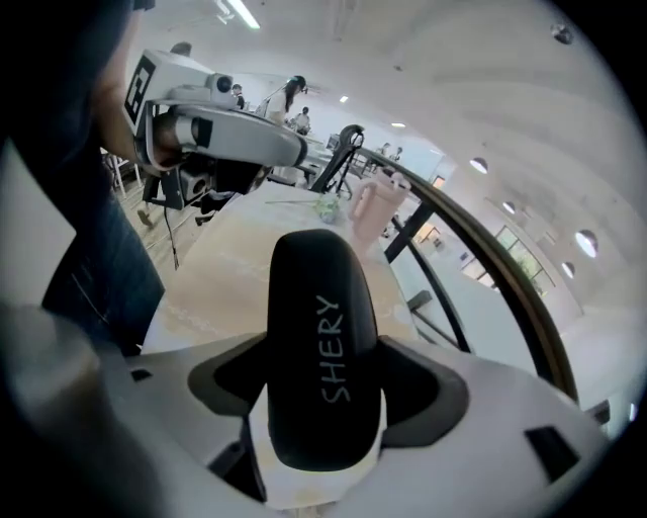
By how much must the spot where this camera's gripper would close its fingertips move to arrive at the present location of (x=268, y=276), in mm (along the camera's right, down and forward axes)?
(-126, -14, 231)

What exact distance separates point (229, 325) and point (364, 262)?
404 millimetres

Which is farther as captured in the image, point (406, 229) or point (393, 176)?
point (406, 229)

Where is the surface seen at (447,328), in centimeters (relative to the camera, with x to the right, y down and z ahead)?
(154.3, 87.1, 152.7)

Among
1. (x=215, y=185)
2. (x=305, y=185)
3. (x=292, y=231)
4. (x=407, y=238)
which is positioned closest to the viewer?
(x=215, y=185)

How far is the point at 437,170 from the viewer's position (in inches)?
162.86

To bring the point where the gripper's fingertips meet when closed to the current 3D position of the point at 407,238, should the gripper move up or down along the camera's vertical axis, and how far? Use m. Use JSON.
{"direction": "up", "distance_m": 0.147}

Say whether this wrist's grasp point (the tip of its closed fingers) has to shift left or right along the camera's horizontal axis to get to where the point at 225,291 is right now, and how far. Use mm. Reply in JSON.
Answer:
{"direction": "left", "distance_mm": 200}

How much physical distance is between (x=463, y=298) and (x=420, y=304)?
0.672m

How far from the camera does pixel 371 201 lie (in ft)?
1.052

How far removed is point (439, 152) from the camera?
3746mm

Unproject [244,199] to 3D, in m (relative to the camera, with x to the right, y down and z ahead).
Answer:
(-0.302, -0.222, 0.500)

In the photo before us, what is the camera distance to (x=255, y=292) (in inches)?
11.85

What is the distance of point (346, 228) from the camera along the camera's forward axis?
59.2cm

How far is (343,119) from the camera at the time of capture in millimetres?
3644

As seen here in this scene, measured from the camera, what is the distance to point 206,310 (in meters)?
0.239

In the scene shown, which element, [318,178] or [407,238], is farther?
[318,178]

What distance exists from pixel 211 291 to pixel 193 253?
124 mm

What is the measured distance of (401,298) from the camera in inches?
16.96

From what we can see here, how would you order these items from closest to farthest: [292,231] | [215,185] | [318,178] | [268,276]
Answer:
[215,185]
[268,276]
[292,231]
[318,178]

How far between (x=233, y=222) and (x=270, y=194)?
23.3 cm

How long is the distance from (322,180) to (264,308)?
39.23 inches

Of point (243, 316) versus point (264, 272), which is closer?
point (243, 316)

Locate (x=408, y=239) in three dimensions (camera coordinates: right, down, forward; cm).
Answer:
(36.0, -8.9, 60.8)

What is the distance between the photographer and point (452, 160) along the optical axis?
3.691m

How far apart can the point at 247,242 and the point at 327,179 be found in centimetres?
87.8

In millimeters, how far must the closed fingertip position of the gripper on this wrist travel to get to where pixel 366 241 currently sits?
328
